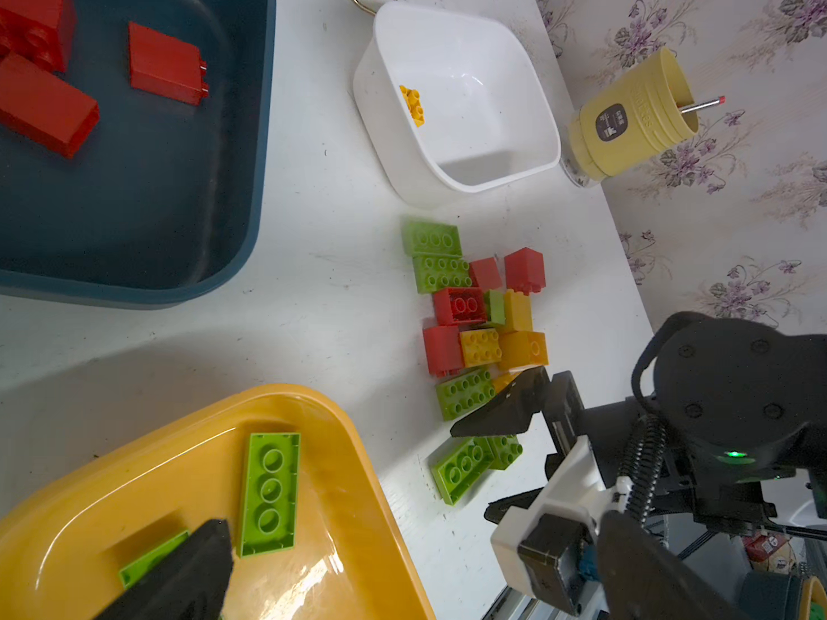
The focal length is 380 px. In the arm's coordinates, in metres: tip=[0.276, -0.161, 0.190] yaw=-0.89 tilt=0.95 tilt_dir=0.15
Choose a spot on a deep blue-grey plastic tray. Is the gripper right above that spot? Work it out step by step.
Deep blue-grey plastic tray: pixel (123, 225)
Going straight down, the gripper lands at: (251, 490)
Gap right in the image ≈ -0.086 m
Gap up in the image ≈ 0.140 m
Image right, in the arm's axes = (cos(yaw), sin(yaw)) = (cos(-0.89), sin(-0.89)) = (0.629, -0.777)
Image up, in the arm's axes = (-sin(yaw), cos(yaw)) = (0.777, 0.629)
Move = gap right × image right + gap up × image up = -0.086 × (0.629, -0.777) + 0.140 × (0.777, 0.629) = (0.055, 0.155) m
Target = tip + move = (0.276, -0.161) + (0.055, 0.155) = (0.331, -0.006) m
Length of the move = √(0.055² + 0.155²) = 0.164 m
Lined up (within 0.02 m)? 0.164 ≥ 0.02, so no
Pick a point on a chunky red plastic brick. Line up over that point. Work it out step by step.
Chunky red plastic brick: pixel (168, 68)
Going straight down, the gripper lands at: (251, 490)
Gap right in the image ≈ -0.081 m
Gap up in the image ≈ 0.240 m
Image right, in the arm's axes = (cos(yaw), sin(yaw)) = (cos(-0.89), sin(-0.89)) = (0.629, -0.777)
Image up, in the arm's axes = (-sin(yaw), cos(yaw)) = (0.777, 0.629)
Move = gap right × image right + gap up × image up = -0.081 × (0.629, -0.777) + 0.240 × (0.777, 0.629) = (0.136, 0.214) m
Target = tip + move = (0.276, -0.161) + (0.136, 0.214) = (0.412, 0.053) m
Length of the move = √(0.136² + 0.214²) = 0.254 m
Already lined up (within 0.02 m)? 0.254 ≥ 0.02, so no
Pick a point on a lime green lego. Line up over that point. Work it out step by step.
Lime green lego: pixel (270, 481)
Going straight down, the gripper lands at: (251, 490)
Gap right in the image ≈ 0.011 m
Gap up in the image ≈ 0.004 m
Image right, in the arm's axes = (cos(yaw), sin(yaw)) = (cos(-0.89), sin(-0.89)) = (0.629, -0.777)
Image up, in the arm's axes = (-sin(yaw), cos(yaw)) = (0.777, 0.629)
Move = gap right × image right + gap up × image up = 0.011 × (0.629, -0.777) + 0.004 × (0.777, 0.629) = (0.010, -0.006) m
Target = tip + move = (0.276, -0.161) + (0.010, -0.006) = (0.286, -0.167) m
Length of the move = √(0.010² + (-0.006)²) = 0.012 m
Already lined up (within 0.02 m)? 0.012 < 0.02, so yes
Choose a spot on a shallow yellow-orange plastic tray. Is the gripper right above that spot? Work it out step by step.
Shallow yellow-orange plastic tray: pixel (330, 598)
Going straight down, the gripper lands at: (251, 490)
Gap right in the image ≈ 0.060 m
Gap up in the image ≈ -0.067 m
Image right, in the arm's axes = (cos(yaw), sin(yaw)) = (cos(-0.89), sin(-0.89)) = (0.629, -0.777)
Image up, in the arm's axes = (-sin(yaw), cos(yaw)) = (0.777, 0.629)
Move = gap right × image right + gap up × image up = 0.060 × (0.629, -0.777) + (-0.067) × (0.777, 0.629) = (-0.014, -0.089) m
Target = tip + move = (0.276, -0.161) + (-0.014, -0.089) = (0.262, -0.250) m
Length of the move = √((-0.014)² + (-0.089)²) = 0.090 m
Lined up (within 0.02 m)? 0.090 ≥ 0.02, so no
